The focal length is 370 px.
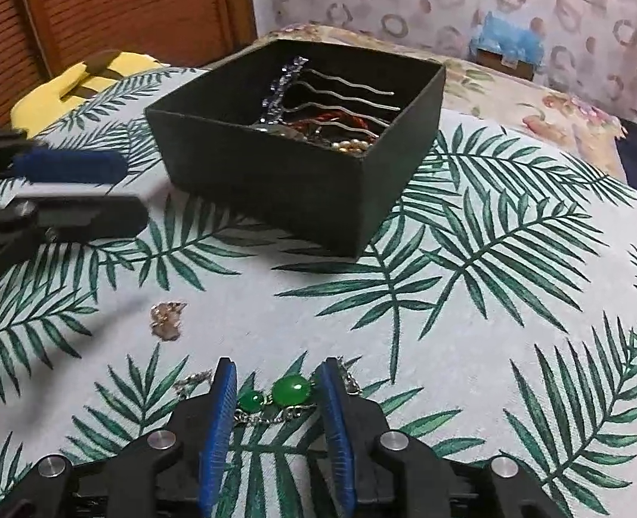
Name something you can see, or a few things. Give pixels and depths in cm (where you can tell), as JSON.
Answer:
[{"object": "leaf-print tablecloth", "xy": [520, 295], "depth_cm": 15.2}, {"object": "green-stone necklace", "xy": [291, 390]}]

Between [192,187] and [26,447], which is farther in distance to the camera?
[192,187]

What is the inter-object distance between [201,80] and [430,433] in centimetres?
21.7

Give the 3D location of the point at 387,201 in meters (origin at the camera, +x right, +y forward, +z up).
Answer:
(0.034, 0.175, 0.028)

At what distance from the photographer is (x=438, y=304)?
0.152 metres

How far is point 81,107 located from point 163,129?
27.9 cm

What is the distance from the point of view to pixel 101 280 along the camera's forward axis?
166mm

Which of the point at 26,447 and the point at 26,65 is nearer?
the point at 26,447

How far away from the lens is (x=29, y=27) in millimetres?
538

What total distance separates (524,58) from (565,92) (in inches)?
12.38

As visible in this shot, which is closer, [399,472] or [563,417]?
[399,472]

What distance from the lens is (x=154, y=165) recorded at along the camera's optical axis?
233mm

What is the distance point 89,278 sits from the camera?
0.550 feet

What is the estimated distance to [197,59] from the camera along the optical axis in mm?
1090

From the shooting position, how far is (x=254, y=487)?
0.105 metres

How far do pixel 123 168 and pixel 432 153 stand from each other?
18.5cm

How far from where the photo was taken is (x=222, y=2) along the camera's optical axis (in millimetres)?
1068

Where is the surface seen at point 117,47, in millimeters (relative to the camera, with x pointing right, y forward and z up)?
(-539, 789, 606)
